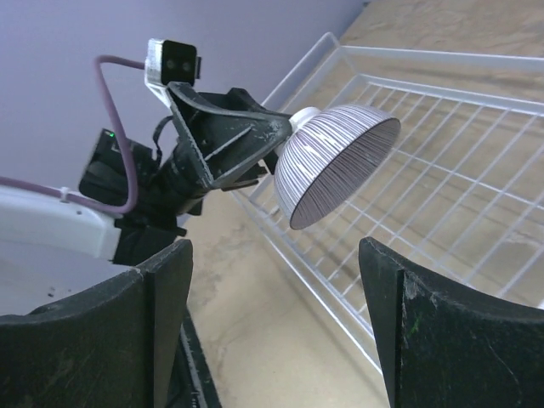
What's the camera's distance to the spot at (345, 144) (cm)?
20.7 cm.
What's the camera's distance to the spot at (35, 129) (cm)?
58.5 cm.
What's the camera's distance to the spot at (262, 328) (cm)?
45.0 cm.
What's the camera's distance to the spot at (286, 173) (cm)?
22.5 cm.
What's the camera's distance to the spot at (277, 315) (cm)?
44.4 cm.
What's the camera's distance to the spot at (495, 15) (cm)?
46.3 cm.
